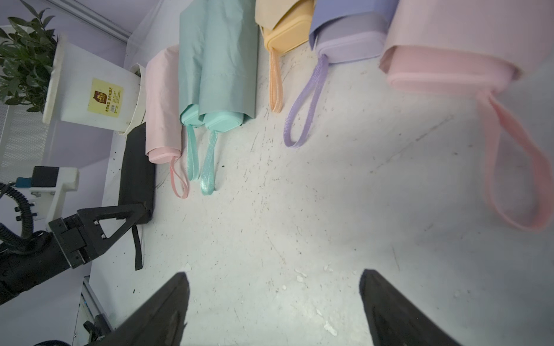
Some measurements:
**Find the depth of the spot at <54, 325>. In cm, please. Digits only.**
54.6

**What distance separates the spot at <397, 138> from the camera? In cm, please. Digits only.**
13.6

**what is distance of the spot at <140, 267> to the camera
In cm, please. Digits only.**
34.8

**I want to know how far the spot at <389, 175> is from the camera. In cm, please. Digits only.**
13.6

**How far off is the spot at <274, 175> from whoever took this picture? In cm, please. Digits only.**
19.6

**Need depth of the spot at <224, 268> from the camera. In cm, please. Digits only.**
22.2

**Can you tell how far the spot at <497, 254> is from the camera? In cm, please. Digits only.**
10.3

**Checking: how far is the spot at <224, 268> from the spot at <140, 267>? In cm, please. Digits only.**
22.9

